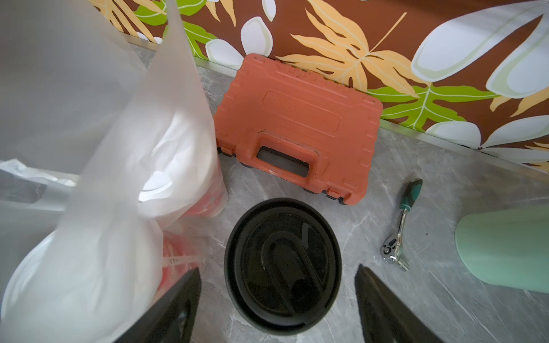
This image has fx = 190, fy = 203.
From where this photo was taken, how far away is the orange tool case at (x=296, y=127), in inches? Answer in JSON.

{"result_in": 12.3}

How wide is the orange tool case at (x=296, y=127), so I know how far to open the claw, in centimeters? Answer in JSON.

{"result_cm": 26.0}

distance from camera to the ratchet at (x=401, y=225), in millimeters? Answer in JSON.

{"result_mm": 314}

